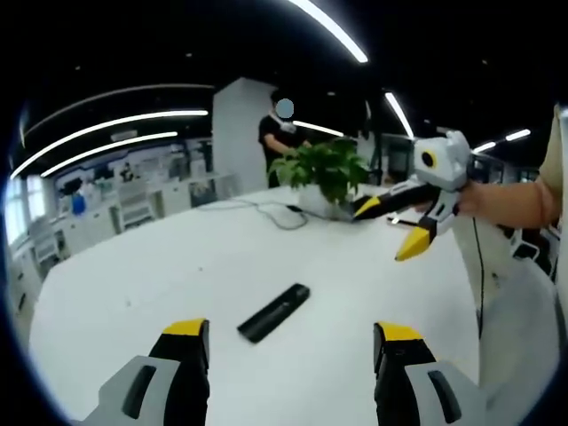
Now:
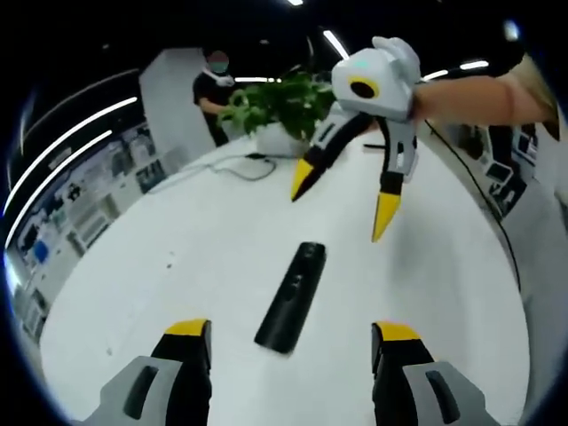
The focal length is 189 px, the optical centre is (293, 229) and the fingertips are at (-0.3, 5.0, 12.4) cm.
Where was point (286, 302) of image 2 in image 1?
[269, 314]
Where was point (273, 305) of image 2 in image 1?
[258, 315]
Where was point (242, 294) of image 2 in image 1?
[243, 303]
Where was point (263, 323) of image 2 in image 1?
[247, 321]
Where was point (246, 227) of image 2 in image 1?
[265, 262]
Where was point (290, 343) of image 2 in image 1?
[260, 338]
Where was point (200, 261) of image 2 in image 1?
[222, 275]
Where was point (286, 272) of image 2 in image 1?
[277, 297]
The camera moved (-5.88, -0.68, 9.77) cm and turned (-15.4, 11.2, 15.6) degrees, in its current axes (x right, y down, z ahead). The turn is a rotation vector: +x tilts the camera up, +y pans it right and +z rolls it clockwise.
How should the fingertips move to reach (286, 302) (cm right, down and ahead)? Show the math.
In image 1: (269, 314)
Lens distortion: small
With the camera's turn undone = (269, 314) rotated by (15.4, -11.2, -15.6) degrees = (250, 268)
Parallax in x = 250 - 286 = -36 px
Pixels from centre = 250 - 293 = -43 px
Depth = (focal length × move right - pixels from centre × move ahead) / parallax = (189 × (-5.88) - (-43) × 9.77) / (-36) = (-1111.32 - (-420.11)) / (-36) = -691.21 / (-36) = 19.2 cm
Right of the camera ≈ -0.8 cm
Down from the camera ≈ 7.9 cm
Offset = (right, down, depth) - fingertips = (-0.8, 7.9, 19.2) - (-0.3, 5.0, 12.4) = (-0.5, 2.9, 6.8) cm
Is that point where the fingertips would close? no
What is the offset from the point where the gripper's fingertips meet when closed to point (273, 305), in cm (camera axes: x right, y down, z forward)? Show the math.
In image 1: (258, 315)
Lens distortion: too large to triangulate
Estimated depth ≈ 19.5 cm
Right of the camera ≈ -2.1 cm
Down from the camera ≈ 8.4 cm
Offset = (right, down, depth) - fingertips = (-2.1, 8.4, 19.5) - (-0.3, 5.0, 12.4) = (-1.8, 3.4, 7.1) cm
Is that point where the fingertips would close? no
